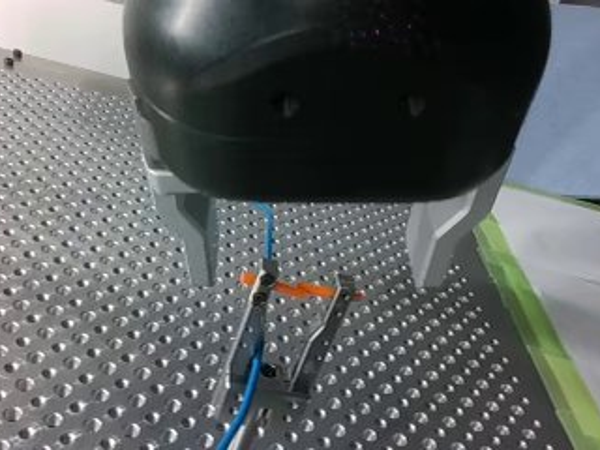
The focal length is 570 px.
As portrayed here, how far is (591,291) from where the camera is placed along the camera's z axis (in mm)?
603

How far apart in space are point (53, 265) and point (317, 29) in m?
0.361

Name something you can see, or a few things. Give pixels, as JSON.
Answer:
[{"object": "blue cable", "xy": [248, 394]}]

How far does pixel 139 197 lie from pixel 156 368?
0.194 m

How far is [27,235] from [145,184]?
12.8 centimetres

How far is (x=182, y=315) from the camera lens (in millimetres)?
388

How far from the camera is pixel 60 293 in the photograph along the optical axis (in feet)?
1.213

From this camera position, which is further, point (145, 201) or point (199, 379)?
point (145, 201)

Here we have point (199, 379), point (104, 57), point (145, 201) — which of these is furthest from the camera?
point (104, 57)

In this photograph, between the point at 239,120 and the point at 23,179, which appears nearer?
the point at 239,120

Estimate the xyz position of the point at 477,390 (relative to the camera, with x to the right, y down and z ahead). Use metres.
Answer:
(0.127, 0.119, 0.412)

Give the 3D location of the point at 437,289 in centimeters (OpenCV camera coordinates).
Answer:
(12.2, 5.7, 50.9)

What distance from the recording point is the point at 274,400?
0.625ft

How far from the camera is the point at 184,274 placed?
422 millimetres

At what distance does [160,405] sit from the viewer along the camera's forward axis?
0.316 m

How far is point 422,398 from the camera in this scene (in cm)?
38.6

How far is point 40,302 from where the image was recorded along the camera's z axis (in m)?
0.353

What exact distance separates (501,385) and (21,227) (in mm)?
371
